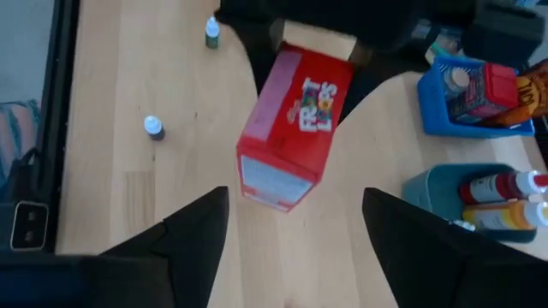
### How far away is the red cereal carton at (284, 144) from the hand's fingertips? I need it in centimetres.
3.2

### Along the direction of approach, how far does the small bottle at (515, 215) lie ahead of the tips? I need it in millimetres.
191

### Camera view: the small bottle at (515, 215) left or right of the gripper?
right

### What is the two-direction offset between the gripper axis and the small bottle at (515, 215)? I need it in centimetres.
right: 28.2; down: 13.3

